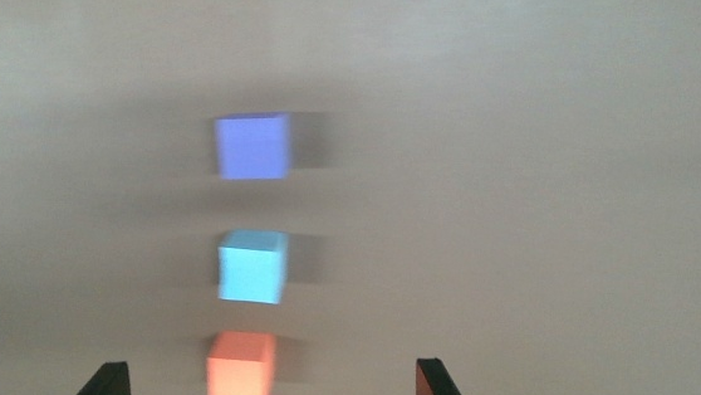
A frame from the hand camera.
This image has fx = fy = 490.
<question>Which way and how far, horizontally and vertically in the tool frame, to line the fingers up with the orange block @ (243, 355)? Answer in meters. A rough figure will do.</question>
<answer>It's 0.06 meters to the left and 0.17 meters down in the gripper's frame.</answer>
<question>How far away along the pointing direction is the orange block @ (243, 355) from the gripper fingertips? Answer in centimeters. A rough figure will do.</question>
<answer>38 centimeters along the approach axis.</answer>
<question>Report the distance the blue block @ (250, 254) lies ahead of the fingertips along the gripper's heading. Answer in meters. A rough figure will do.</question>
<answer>I'd say 0.34 meters.</answer>
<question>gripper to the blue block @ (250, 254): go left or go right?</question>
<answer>Left, judging by the image.</answer>
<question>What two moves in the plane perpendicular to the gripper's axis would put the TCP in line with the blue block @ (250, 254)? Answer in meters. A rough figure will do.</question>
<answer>In the gripper's frame, pointing the fingers straight at the blue block @ (250, 254) calls for a shift of 0.04 meters to the left and 0.05 meters down.</answer>
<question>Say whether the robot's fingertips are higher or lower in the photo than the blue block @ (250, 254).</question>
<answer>In the photo, the robot's fingertips appear lower than the blue block @ (250, 254).</answer>
